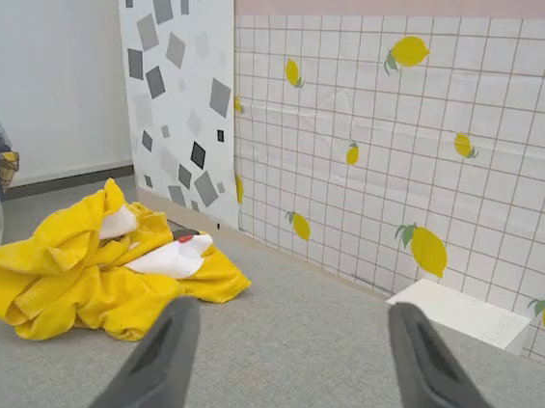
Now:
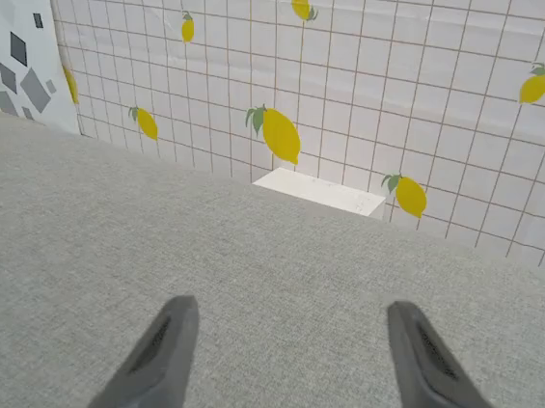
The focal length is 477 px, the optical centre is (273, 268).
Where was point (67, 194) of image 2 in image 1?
[324, 334]
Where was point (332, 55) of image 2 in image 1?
[488, 188]
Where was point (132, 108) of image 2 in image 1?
[290, 212]
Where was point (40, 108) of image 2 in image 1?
[207, 203]
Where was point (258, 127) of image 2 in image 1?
[406, 241]
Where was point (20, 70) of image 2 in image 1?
[196, 172]
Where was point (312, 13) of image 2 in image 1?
[472, 153]
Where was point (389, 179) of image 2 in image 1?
[536, 303]
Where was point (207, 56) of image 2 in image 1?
[367, 178]
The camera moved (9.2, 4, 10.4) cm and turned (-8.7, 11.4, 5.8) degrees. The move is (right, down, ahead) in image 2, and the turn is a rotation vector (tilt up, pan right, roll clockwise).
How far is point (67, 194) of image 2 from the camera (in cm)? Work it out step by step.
In image 1: (324, 334)
Lens distortion: small
With the camera's turn undone = (324, 334) rotated by (8.7, -11.4, -5.8) degrees = (231, 260)
Shift in x = 231 − 67 = 164 px
Pixels from centre = 231 − 273 = -42 px
Depth = (focal length × move right − pixels from centre × move ahead) ÷ shift = (477 × 9.2 − (-42) × 10.4) ÷ 164 = (4388.4 − (-436.8)) ÷ 164 = 4825.2 ÷ 164 = 29.4 cm
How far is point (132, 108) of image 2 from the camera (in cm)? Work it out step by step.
In image 1: (290, 212)
Lens distortion: small
With the camera's turn undone = (290, 212) rotated by (8.7, -11.4, -5.8) degrees = (184, 139)
Shift in x = 184 − 132 = 52 px
Pixels from centre = 184 − 273 = -89 px
Depth = (focal length × move right − pixels from centre × move ahead) ÷ shift = (477 × 9.2 − (-89) × 10.4) ÷ 52 = (4388.4 − (-925.6)) ÷ 52 = 5314 ÷ 52 = 102.2 cm
